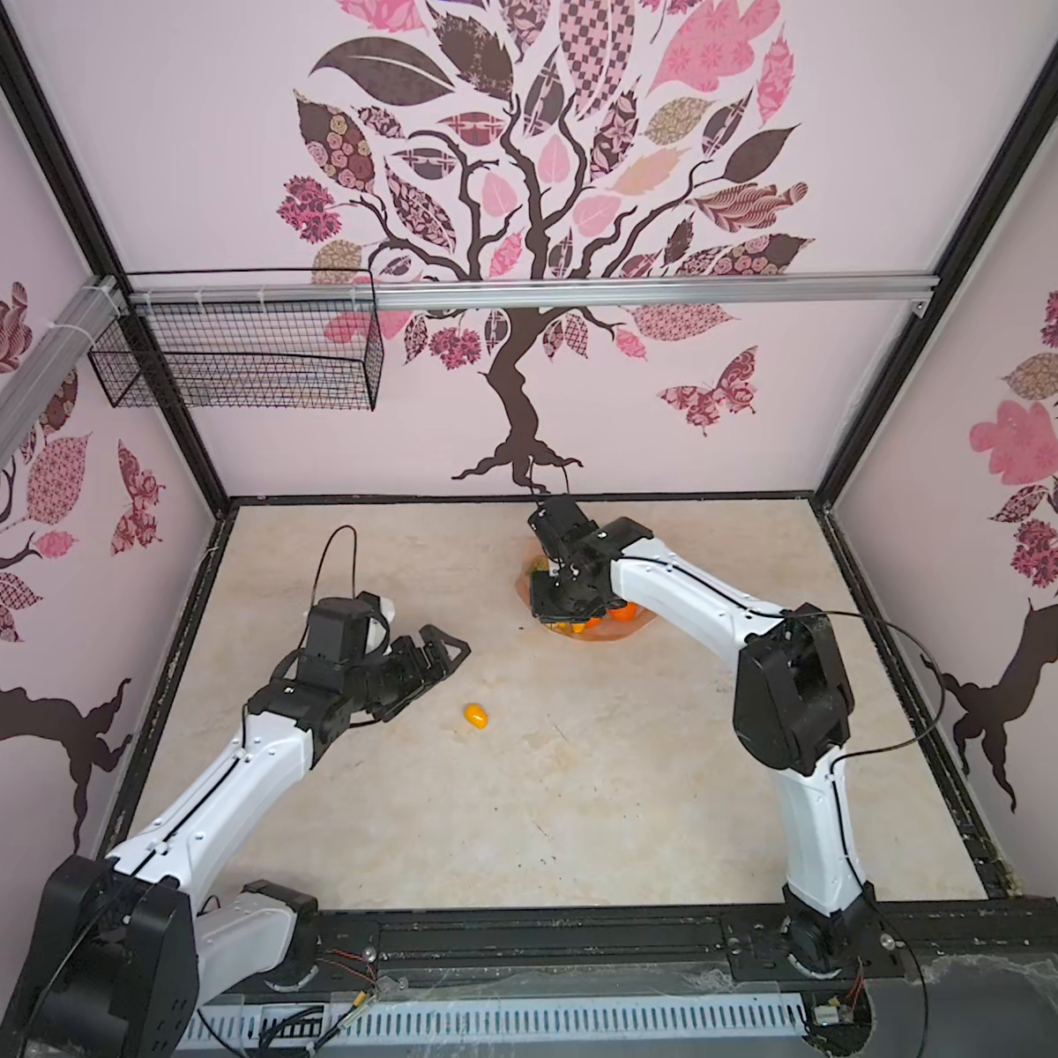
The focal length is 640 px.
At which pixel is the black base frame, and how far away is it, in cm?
(994, 972), 74.2 cm
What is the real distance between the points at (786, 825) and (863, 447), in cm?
79.1
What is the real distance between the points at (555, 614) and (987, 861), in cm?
66.8
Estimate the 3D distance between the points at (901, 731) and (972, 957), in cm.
28.6
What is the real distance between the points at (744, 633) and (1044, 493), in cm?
53.1
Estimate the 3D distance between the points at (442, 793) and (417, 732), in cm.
10.1
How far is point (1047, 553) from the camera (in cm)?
78.5
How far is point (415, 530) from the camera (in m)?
1.200
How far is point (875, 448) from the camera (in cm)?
114.8
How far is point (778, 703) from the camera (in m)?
0.538
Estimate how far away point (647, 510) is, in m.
1.213
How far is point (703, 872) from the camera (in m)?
0.820
